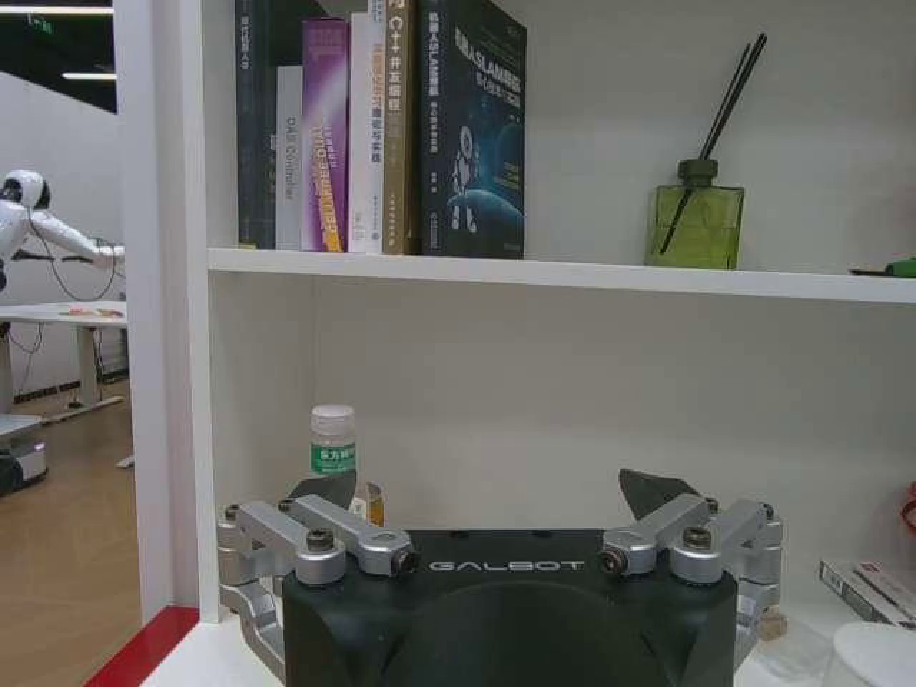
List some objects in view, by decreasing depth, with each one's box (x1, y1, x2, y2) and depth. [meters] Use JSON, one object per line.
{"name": "white table", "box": [0, 301, 127, 424], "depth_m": 2.584}
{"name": "red object", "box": [86, 607, 199, 687], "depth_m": 0.681}
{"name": "green glass diffuser bottle", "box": [645, 159, 744, 269], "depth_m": 0.586}
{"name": "white box", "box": [819, 560, 916, 630], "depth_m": 0.546}
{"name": "dark blue book", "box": [419, 0, 527, 259], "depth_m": 0.512}
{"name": "white book", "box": [275, 66, 303, 250], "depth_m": 0.493}
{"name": "purple book", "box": [302, 19, 349, 252], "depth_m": 0.482}
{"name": "dark blue book", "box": [235, 0, 276, 249], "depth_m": 0.477}
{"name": "brown book", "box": [382, 0, 419, 255], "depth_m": 0.463}
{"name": "white table", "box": [143, 570, 859, 687], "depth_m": 0.461}
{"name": "white book", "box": [348, 0, 385, 253], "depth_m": 0.461}

